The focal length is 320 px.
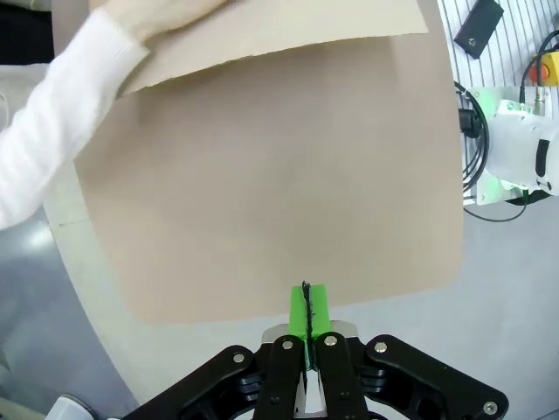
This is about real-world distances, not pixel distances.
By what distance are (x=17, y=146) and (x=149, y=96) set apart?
0.217 meters

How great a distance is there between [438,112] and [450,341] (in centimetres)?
121.2

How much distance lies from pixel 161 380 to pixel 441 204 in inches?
77.61

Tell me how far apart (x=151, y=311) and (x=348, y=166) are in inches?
16.41

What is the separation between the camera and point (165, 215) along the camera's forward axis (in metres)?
0.460

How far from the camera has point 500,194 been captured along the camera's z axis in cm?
54.7

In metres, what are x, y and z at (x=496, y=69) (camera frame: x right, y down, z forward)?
(0.441, -0.292, 0.484)

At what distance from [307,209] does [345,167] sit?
0.260 ft

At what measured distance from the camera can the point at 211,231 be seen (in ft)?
1.524

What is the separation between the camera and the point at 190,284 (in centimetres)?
49.7

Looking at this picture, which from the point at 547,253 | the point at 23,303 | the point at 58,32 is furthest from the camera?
the point at 23,303

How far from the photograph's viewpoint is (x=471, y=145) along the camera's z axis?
1.696 ft

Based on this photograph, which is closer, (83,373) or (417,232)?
(417,232)

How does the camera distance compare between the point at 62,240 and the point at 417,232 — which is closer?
the point at 417,232

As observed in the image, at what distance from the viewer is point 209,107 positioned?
0.407 meters

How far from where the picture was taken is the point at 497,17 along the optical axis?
0.436m

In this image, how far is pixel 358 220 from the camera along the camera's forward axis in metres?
0.450

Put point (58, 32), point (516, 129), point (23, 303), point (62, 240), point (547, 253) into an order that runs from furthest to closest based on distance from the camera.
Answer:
1. point (23, 303)
2. point (62, 240)
3. point (547, 253)
4. point (516, 129)
5. point (58, 32)

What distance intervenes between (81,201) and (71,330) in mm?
959

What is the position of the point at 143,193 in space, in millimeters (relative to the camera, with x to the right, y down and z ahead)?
(-204, -31, 450)

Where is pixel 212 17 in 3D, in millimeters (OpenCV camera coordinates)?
(-58, -173, 240)

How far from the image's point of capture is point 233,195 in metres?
0.446

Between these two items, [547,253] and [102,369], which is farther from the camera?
[102,369]
